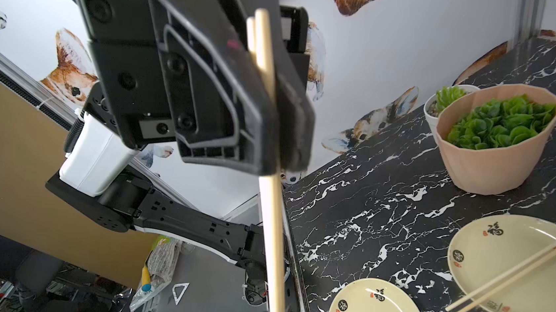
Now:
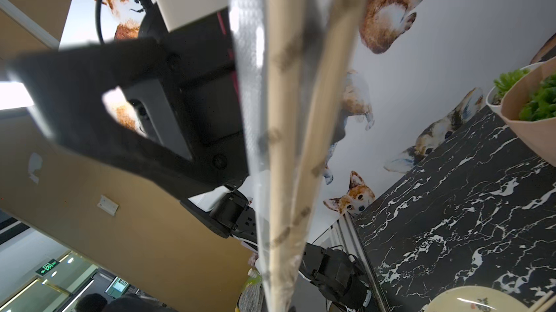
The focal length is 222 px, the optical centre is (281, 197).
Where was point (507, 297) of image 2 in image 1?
[398, 290]
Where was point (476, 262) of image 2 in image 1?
[382, 256]
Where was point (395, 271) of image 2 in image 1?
[314, 251]
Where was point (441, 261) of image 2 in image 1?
[355, 250]
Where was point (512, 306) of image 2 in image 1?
[400, 298]
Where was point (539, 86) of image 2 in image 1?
[470, 112]
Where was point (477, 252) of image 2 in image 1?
[384, 247]
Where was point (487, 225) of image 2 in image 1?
[396, 225]
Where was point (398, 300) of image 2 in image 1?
[313, 280]
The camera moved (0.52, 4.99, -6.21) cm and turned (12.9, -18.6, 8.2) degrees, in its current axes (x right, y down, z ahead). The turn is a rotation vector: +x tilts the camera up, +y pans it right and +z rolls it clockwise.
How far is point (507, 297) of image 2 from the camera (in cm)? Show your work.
Match in image 1: (398, 290)
Lens distortion: small, but non-square pixels can throw off triangulation
Estimated depth ≈ 30.3 cm
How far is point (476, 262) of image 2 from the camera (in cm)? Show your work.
Match in image 1: (382, 256)
Lens distortion: small
Without the rotation = (382, 256) rotated by (-12.9, 18.6, -8.2) degrees = (522, 311)
Shift in y = 311 − 262 = 49 px
Pixels from centre = 311 − 197 = 114 px
Depth = (focal length × move down − pixels from centre × move ahead) ÷ shift = (222 × 4.99 − 114 × (-6.21)) ÷ 49 = (1107.78 − (-707.94)) ÷ 49 = 1815.72 ÷ 49 = 37.1 cm
